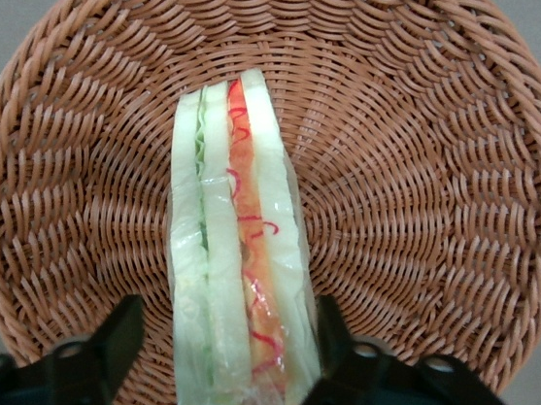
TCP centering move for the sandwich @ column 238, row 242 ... 0.00 meters to the right; 0.04 meters up
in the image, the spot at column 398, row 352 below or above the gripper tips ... below
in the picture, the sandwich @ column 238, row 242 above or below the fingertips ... above
